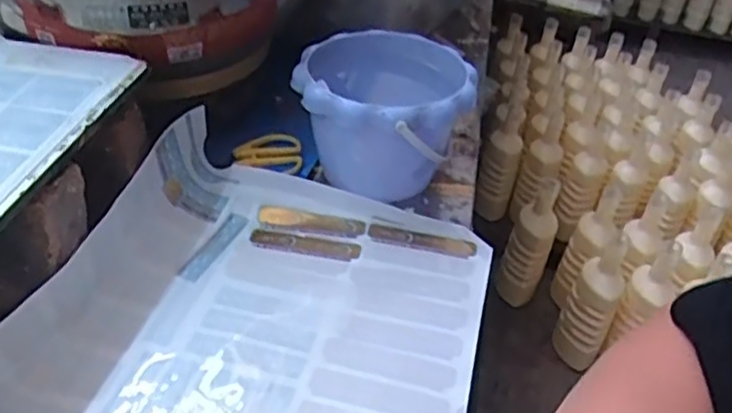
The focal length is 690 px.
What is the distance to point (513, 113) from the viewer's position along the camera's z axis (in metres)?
1.469

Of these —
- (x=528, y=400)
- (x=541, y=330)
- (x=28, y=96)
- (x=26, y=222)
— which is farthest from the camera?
(x=541, y=330)

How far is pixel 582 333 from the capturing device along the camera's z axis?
1.179m

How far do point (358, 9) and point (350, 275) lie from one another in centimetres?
35.1

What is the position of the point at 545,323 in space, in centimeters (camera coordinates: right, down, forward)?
(33.9, 22.1, 129.3)

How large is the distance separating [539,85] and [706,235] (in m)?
0.580

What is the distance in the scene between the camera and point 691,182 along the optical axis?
1.436m

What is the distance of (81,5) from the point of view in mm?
508

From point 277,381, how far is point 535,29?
159.9 cm

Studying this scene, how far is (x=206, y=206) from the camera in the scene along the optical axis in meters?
0.598

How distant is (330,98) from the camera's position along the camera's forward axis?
21.18 inches

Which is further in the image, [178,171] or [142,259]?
[178,171]

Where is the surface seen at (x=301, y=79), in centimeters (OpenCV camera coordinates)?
(-5.4, -10.5, 56.9)

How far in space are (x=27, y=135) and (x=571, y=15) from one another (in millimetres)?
1864

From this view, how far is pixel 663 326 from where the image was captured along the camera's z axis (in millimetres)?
349

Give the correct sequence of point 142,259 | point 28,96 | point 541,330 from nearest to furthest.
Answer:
point 28,96 → point 142,259 → point 541,330

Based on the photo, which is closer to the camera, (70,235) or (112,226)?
(70,235)

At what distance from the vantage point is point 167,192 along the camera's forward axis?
57.5cm

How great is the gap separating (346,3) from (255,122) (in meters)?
0.169

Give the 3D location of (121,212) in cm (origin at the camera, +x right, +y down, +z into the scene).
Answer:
(-18.6, 0.5, 52.0)

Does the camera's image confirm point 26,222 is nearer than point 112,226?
Yes

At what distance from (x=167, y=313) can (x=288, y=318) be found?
0.289ft

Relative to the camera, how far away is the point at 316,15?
809mm
